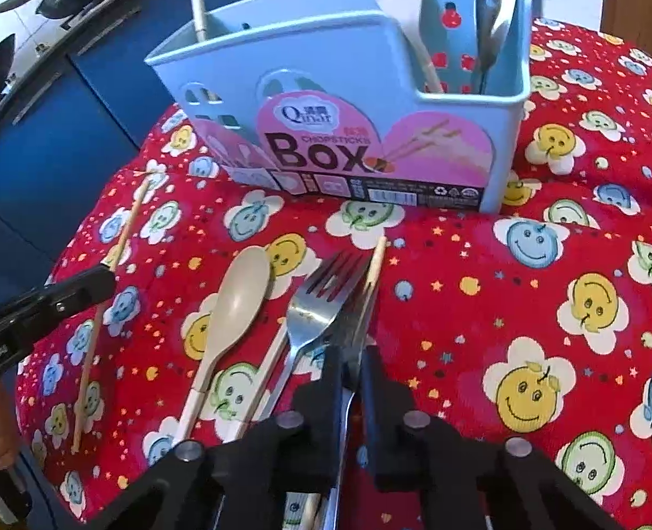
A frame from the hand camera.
Report the depth value at the surface at (x=474, y=271).
=> Around 14.0 cm.
From where this photo was taken, how far away is the surface at (x=145, y=29)?
=> Somewhere near 46.0 cm.
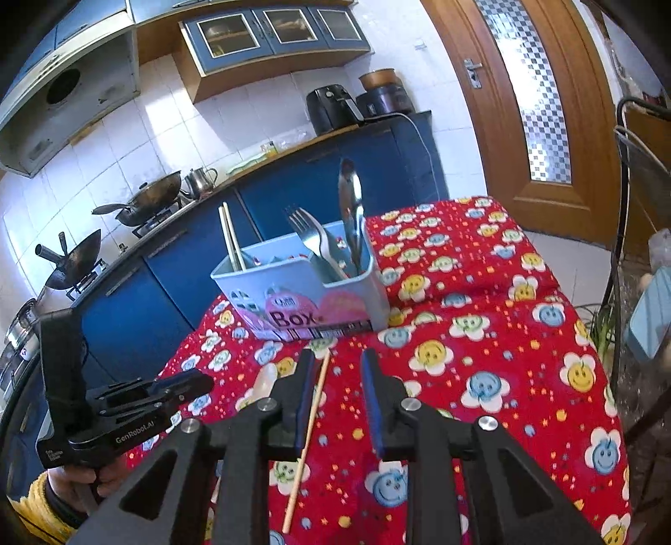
Report the depth value at the surface at (x=254, y=276).
=> Around 25.8 cm.
From where this photo was taken, how far away is the surface at (x=497, y=425)?
=> Somewhere near 6.1 cm.
